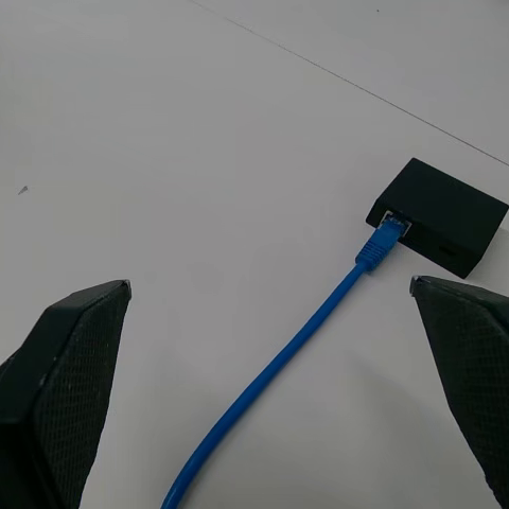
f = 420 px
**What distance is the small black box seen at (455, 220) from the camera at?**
Its depth is about 19.4 centimeters.

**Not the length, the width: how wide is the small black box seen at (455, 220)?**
My estimate is 5.1 centimeters.

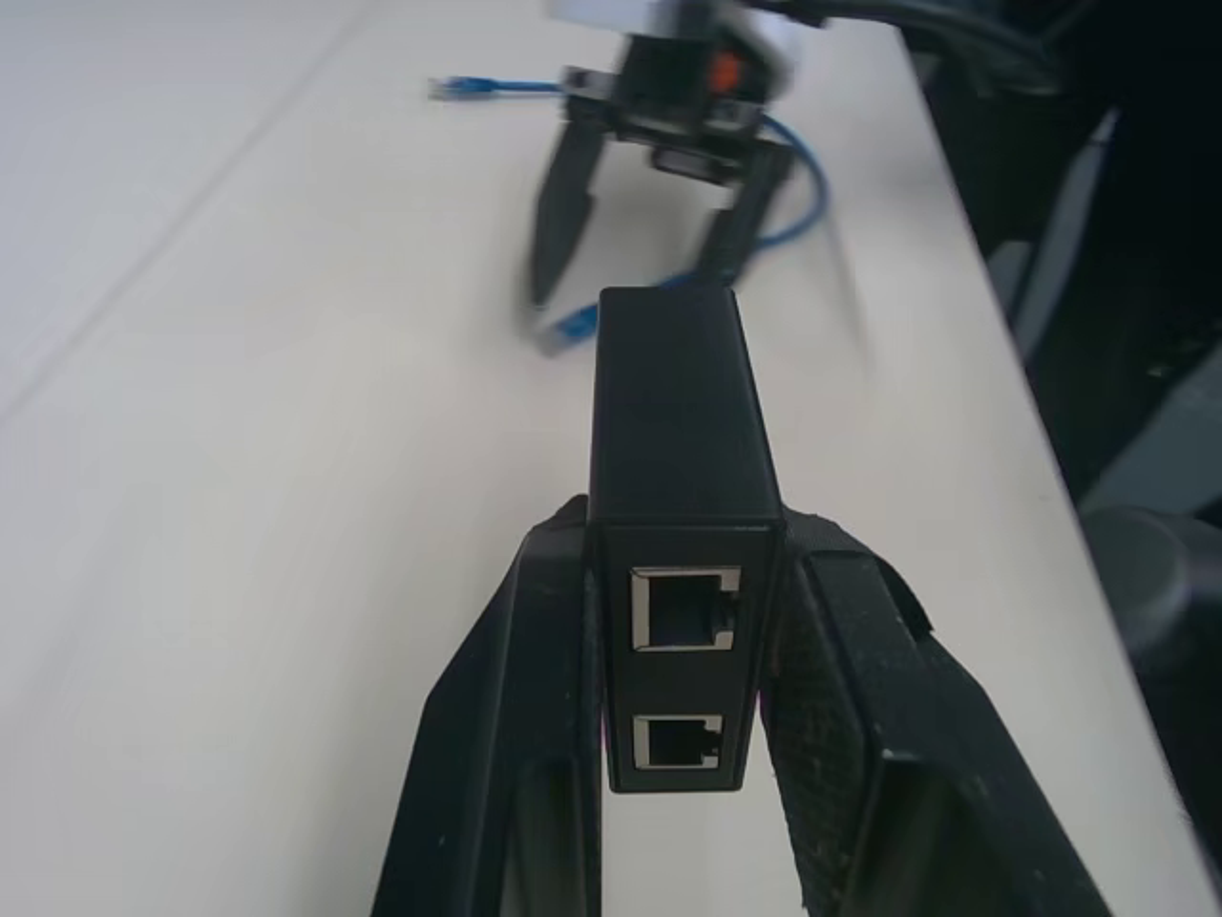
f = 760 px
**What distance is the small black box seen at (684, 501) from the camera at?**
Its depth is about 7.7 centimeters.

